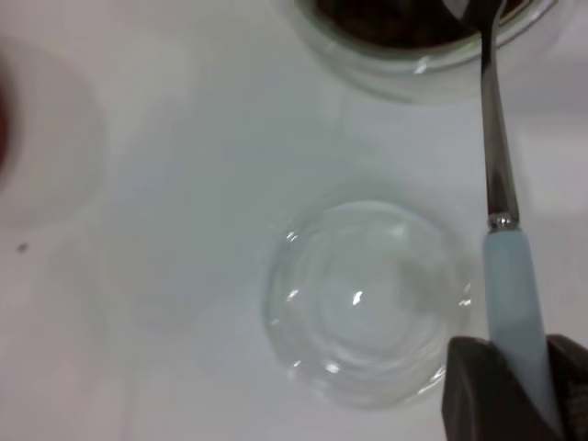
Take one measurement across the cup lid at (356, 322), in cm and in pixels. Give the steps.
True size: about 9.3 cm
Edges: (327, 396), (403, 206)
Apparent size = sqrt((403 - 327)^2 + (396 - 206)^2) = 205 px
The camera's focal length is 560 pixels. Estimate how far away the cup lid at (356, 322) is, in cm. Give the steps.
Depth = focal length * true size / apparent size = 560 * 9.3 / 205 = 25.4 cm
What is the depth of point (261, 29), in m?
0.239
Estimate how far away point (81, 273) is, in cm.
28.1
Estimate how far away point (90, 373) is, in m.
0.288
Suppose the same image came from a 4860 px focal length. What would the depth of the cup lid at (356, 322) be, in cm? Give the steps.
Depth = focal length * true size / apparent size = 4860 * 9.3 / 205 = 220.5 cm
